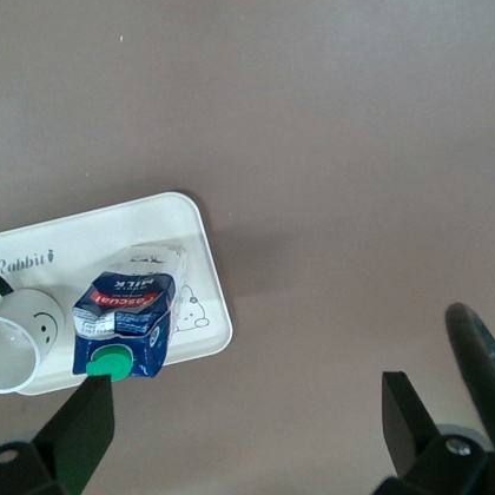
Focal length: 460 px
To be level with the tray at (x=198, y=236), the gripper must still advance 0.394 metres.
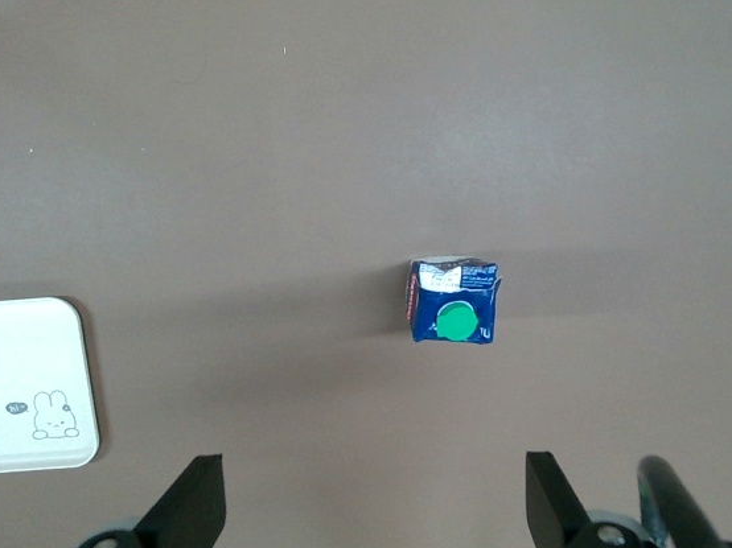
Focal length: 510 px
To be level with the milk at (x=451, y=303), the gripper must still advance 0.256 metres.
